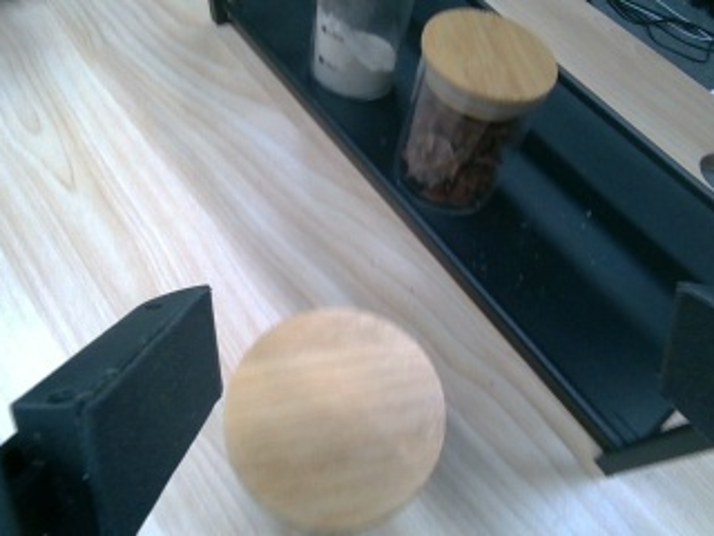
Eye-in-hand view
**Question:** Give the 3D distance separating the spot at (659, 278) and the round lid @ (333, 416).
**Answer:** 23.1 cm

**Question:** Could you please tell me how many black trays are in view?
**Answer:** One black tray.

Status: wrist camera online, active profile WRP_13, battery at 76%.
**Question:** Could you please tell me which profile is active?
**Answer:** WRP_13

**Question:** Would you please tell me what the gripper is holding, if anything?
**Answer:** Nothing; it isn't holding anything.

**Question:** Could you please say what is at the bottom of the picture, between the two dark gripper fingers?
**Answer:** It is a round, light-coloured wooden disc that looks like a lid.

